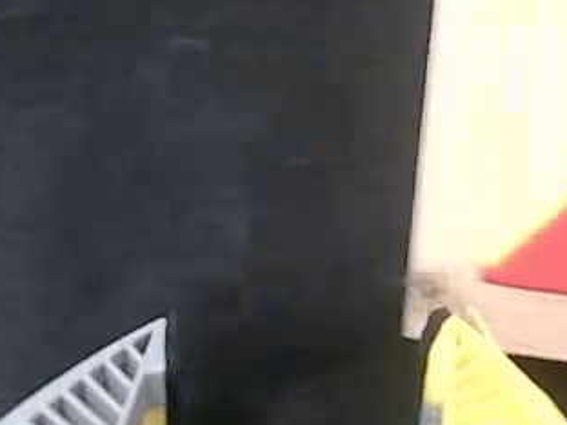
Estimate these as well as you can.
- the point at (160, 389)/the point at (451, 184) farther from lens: The point at (451, 184)
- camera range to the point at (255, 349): 13.4 cm
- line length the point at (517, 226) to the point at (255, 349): 4.7 cm
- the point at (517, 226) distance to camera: 13.8 cm
